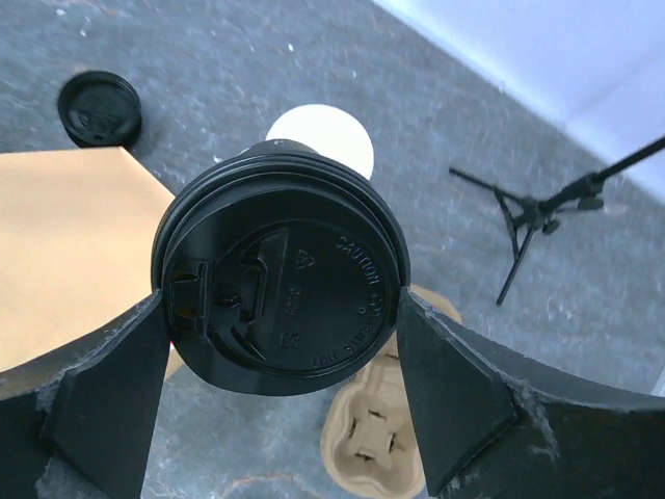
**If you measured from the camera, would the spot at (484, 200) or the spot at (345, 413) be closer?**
The spot at (345, 413).

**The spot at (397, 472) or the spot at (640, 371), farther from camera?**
The spot at (640, 371).

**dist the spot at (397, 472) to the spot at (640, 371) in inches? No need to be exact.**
14 inches.

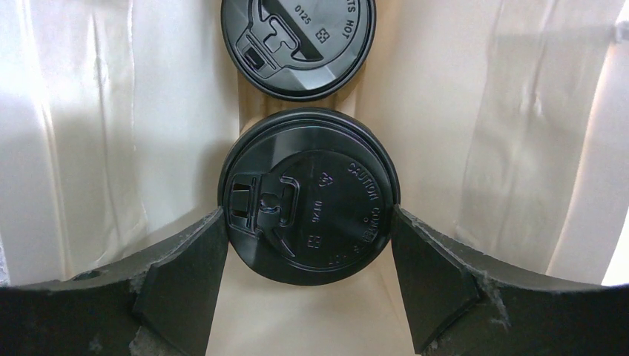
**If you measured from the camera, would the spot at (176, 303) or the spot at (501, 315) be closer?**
The spot at (501, 315).

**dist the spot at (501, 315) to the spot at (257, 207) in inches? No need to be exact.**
4 inches.

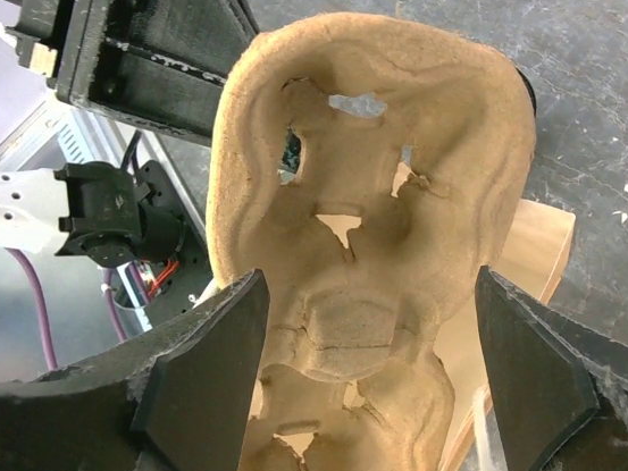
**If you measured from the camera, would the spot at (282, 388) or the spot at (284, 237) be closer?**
The spot at (284, 237).

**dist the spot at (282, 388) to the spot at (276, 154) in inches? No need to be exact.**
4 inches.

